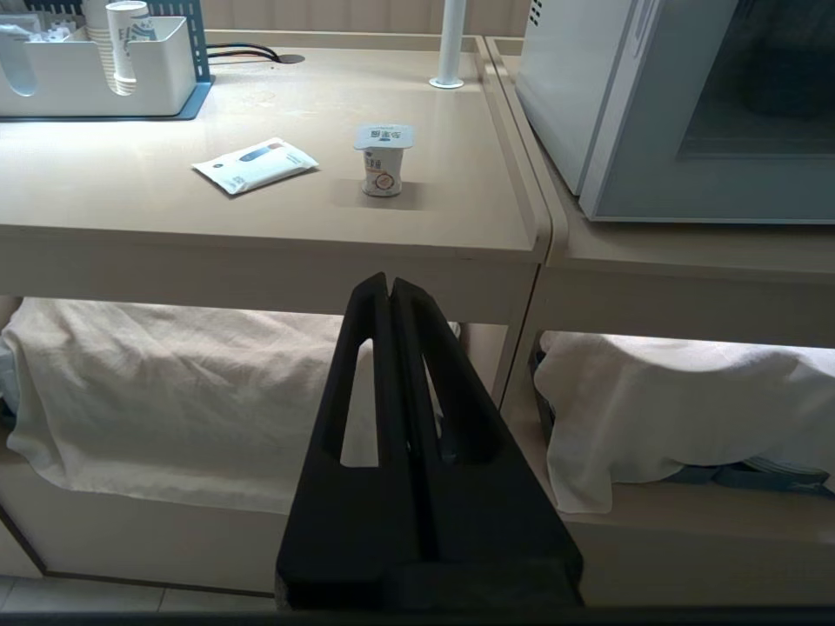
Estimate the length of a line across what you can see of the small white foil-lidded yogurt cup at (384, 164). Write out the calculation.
Actual size ≈ 7.7 cm
Endpoints: (384, 124), (384, 196)
Size in the image = 196 - 124 = 72 px
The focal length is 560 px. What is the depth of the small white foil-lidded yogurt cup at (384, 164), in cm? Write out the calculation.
Depth = focal length * actual size / size in the image = 560 * 7.7 / 72 = 59.9 cm
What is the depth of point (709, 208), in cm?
56.1
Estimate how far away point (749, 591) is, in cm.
94.2
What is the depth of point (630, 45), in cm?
49.9
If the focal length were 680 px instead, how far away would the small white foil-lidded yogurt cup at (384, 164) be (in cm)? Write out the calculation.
Depth = focal length * actual size / size in the image = 680 * 7.7 / 72 = 72.7 cm
